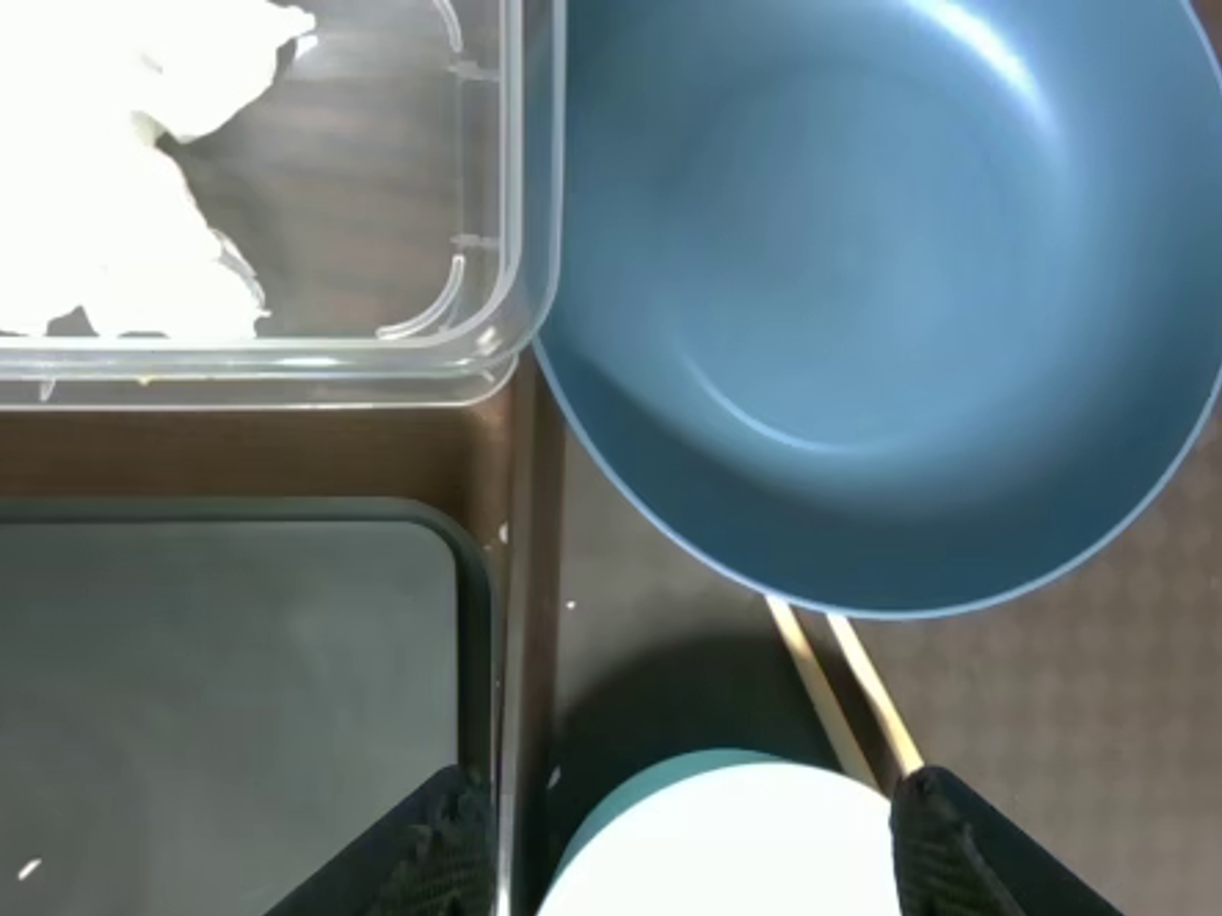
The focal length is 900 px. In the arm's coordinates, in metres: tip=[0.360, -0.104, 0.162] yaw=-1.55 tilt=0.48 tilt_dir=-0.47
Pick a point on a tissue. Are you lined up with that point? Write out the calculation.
Tissue: pixel (48, 222)
Spot straight below the gripper: (544, 595)
Offset right in the picture ≈ -0.113 m
Offset up in the picture ≈ 0.090 m
Picture right, in the arm's axes = (cos(yaw), sin(yaw)) = (cos(-1.55), sin(-1.55)) = (0.021, -1.000)
Picture up, in the arm's axes = (-sin(yaw), cos(yaw)) = (1.000, 0.021)
Move = offset right · picture right + offset up · picture up = -0.113 · (0.021, -1.000) + 0.090 · (1.000, 0.021) = (0.088, 0.115) m
Goal = tip + move = (0.360, -0.104) + (0.088, 0.115) = (0.448, 0.011) m
Length of the move = √(0.088² + 0.115²) = 0.145 m
Lined up (within 0.02 m)? 0.145 ≥ 0.02, so no
